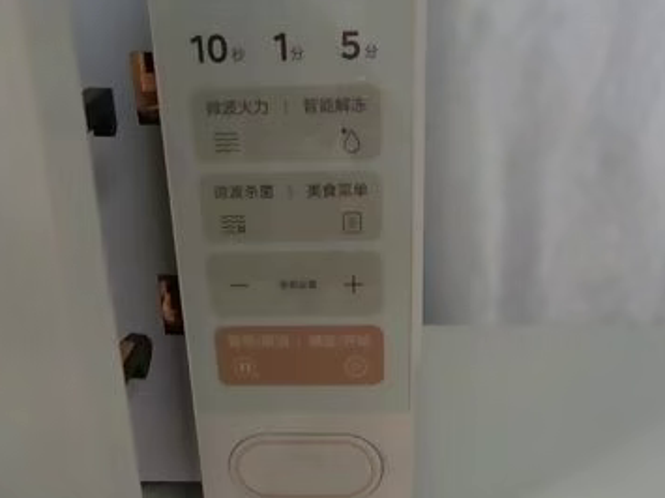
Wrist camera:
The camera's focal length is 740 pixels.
Question: Need to know how long the button seen at (272, 465) is before moving on. (in centimetres)
Answer: 5.7

Question: Range to the button seen at (272, 465)? (in centimetres)
Answer: 27.6

